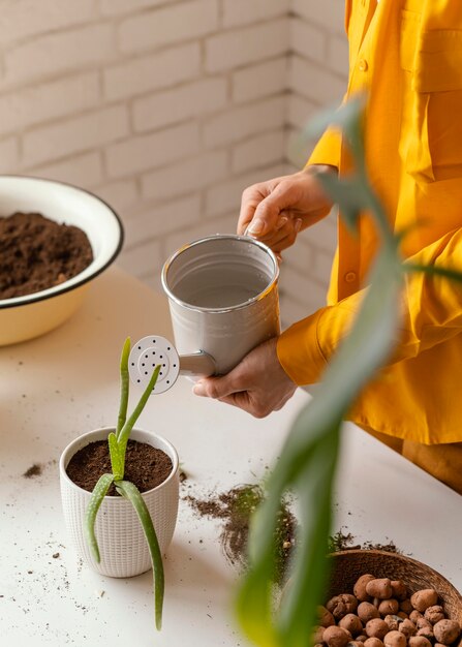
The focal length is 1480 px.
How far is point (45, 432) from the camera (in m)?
1.779
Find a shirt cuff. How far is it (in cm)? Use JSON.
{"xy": [302, 350], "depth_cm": 159.5}
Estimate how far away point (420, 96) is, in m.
1.567
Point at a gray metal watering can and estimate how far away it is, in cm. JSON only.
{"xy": [212, 309], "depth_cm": 149.7}
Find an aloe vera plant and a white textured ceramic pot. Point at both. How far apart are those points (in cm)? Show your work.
Aloe vera plant: pixel (126, 485), depth ~ 147.0 cm
White textured ceramic pot: pixel (120, 513), depth ~ 147.5 cm
Offset across the image ~ 2.9 cm
Depth offset = 147.5 - 147.0 = 0.5 cm
Distance = sqrt(offset across the image**2 + depth offset**2) = sqrt(2.9**2 + 0.5**2) = 2.9 cm
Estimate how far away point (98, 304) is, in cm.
205.2
